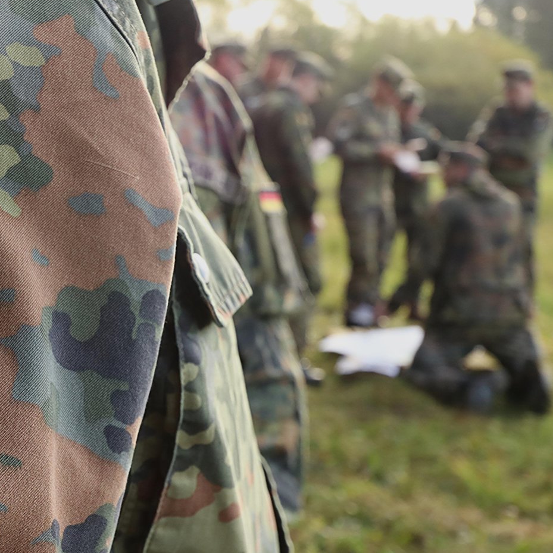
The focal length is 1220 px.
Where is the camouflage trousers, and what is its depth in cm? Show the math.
Location: (276, 400)
Edges: (261, 317), (293, 512)
Size in the image = √((293 − 261)² + (512 − 317)²) = 198 px
True size ≈ 60.4 cm
Depth = focal length × true size ÷ size in the image = 1220 × 60.4 ÷ 198 = 372.2 cm
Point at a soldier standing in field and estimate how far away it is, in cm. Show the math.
Location: (258, 257)
Edges: (213, 52), (297, 509)
Size in the image = √((297 − 213)² + (509 − 52)²) = 465 px
True size ≈ 141.1 cm
Depth = focal length × true size ÷ size in the image = 1220 × 141.1 ÷ 465 = 370.2 cm
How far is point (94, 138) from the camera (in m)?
2.177
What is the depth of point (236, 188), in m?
3.607
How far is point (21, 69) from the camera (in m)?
2.160
